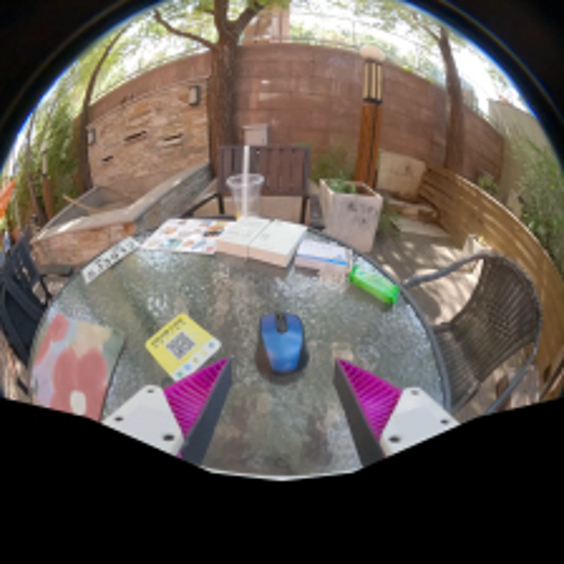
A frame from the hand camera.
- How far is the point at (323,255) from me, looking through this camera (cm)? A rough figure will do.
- Maybe 40 centimetres.
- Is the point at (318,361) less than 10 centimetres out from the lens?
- No
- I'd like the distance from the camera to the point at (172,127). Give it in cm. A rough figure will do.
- Roughly 225 centimetres.
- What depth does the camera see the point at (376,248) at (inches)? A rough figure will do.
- Looks like 74 inches.
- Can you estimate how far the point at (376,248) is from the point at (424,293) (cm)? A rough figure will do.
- About 64 centimetres, straight-line.
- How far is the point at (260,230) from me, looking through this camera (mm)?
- Estimated at 446 millimetres.
